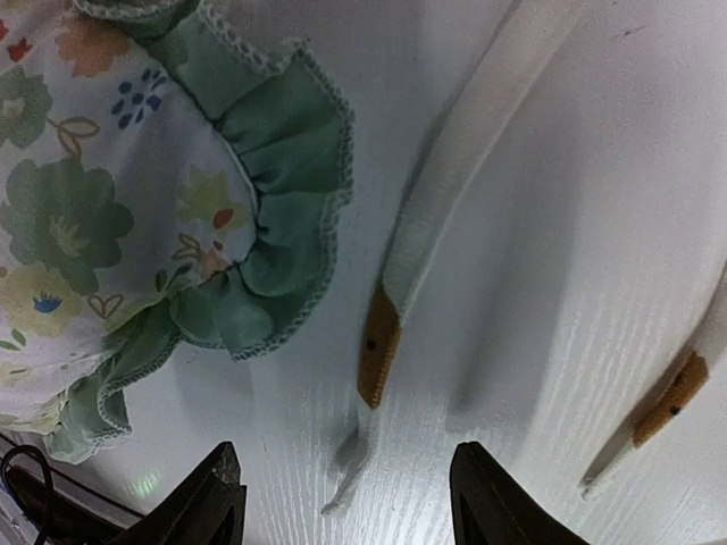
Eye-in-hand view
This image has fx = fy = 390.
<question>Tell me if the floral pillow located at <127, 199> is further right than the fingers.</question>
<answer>No.</answer>
